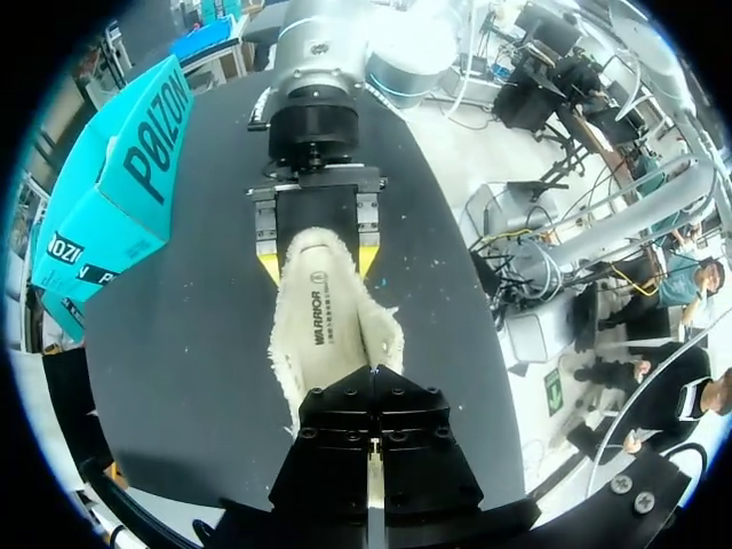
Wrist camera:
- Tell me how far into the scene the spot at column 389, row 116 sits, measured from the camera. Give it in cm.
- 34cm
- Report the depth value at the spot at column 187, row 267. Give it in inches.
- 9in
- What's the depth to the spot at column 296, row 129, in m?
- 0.13m
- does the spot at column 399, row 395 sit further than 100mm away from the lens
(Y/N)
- N
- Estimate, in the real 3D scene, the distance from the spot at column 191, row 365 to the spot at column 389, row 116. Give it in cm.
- 47cm
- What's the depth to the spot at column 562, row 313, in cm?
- 79cm
